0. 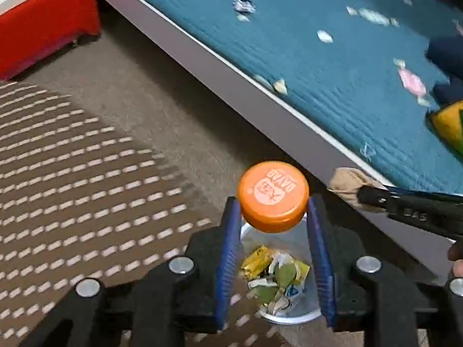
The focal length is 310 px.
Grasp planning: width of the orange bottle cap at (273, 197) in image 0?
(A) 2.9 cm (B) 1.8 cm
A
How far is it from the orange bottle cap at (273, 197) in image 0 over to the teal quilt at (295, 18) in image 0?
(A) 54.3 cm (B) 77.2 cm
B
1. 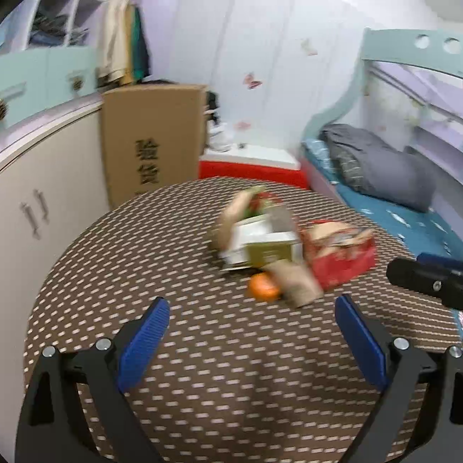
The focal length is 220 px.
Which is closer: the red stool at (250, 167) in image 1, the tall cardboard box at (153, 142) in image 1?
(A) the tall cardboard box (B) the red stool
A
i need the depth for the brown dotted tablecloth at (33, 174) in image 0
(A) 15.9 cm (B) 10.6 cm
A
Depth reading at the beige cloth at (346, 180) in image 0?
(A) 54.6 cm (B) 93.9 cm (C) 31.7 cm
C
